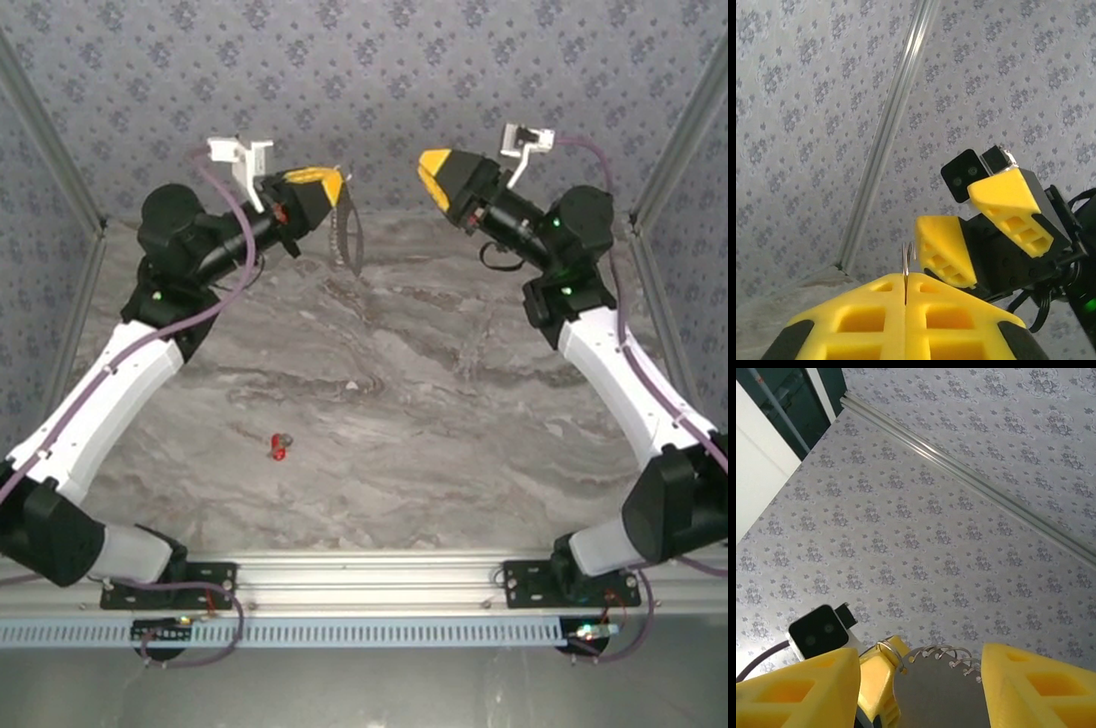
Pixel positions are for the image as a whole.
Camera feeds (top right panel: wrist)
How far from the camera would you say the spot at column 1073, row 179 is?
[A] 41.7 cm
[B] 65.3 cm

[B]

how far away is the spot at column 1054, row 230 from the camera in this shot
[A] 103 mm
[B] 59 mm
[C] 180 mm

[C]

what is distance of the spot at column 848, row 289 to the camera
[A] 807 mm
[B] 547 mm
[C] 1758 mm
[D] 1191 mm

[A]

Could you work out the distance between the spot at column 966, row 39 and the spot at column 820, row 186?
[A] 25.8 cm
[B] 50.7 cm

[B]

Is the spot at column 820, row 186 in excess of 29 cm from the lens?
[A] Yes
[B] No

[A]

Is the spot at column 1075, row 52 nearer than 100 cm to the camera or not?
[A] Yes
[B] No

[A]

